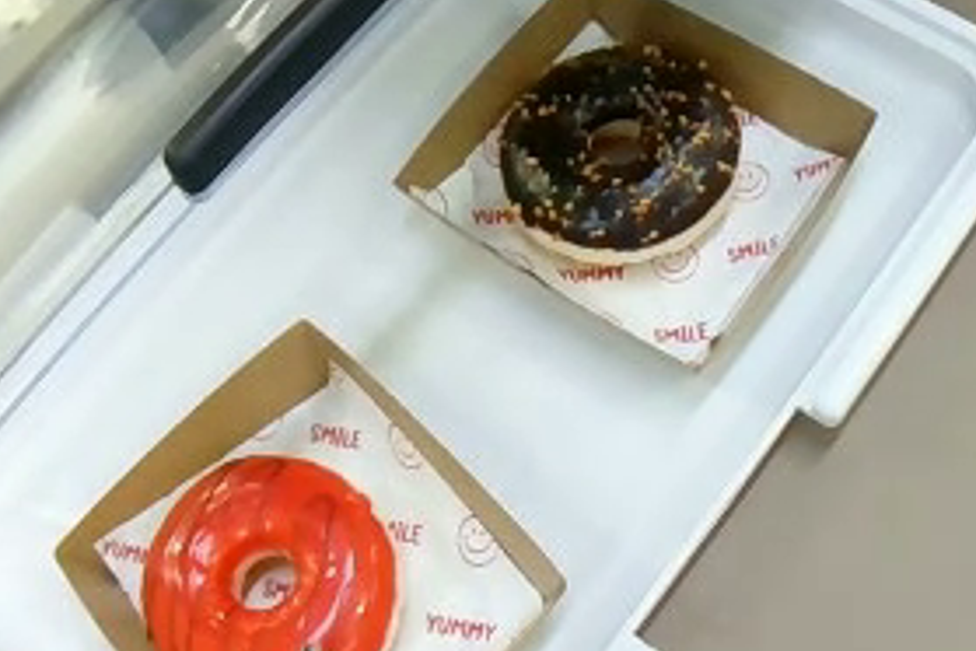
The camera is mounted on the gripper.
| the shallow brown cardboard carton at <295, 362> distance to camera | 45.5 cm |
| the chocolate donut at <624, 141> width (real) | 9.1 cm |
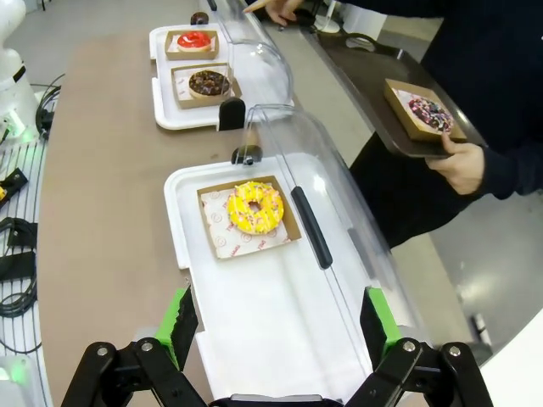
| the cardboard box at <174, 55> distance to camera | 69.9 cm |
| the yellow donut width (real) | 9.2 cm |
